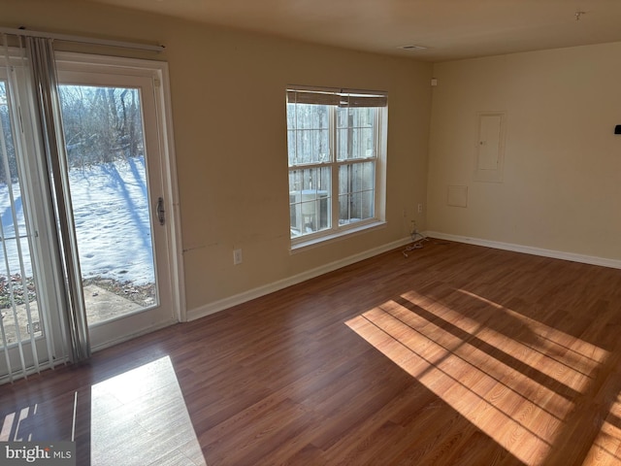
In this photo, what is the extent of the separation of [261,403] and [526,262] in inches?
151

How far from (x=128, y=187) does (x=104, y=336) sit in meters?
1.08

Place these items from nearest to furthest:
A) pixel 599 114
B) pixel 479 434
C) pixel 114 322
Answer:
pixel 479 434
pixel 114 322
pixel 599 114

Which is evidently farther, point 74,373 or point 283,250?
point 283,250

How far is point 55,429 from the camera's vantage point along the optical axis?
2.41 metres

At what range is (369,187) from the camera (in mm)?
5609

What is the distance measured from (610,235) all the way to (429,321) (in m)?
2.72

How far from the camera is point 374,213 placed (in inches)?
225

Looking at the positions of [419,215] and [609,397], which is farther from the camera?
[419,215]

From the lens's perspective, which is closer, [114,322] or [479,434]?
[479,434]

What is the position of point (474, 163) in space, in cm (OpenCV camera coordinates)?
(210, -89, 586)

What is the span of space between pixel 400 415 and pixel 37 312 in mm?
2326

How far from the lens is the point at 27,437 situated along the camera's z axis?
92.4 inches

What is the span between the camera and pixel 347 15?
3.25 metres

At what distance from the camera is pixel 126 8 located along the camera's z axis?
3068 millimetres

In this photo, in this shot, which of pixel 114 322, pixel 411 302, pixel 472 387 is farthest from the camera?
pixel 411 302

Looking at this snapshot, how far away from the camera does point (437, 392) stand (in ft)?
8.91

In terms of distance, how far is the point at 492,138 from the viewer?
18.6ft

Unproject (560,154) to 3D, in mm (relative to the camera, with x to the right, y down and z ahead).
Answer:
(2812, -879, 5168)

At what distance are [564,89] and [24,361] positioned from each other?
5.59 metres

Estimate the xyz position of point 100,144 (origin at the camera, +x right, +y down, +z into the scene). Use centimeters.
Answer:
(-141, -60, 309)

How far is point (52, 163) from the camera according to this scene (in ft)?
9.18

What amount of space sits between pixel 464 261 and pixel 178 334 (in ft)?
11.0
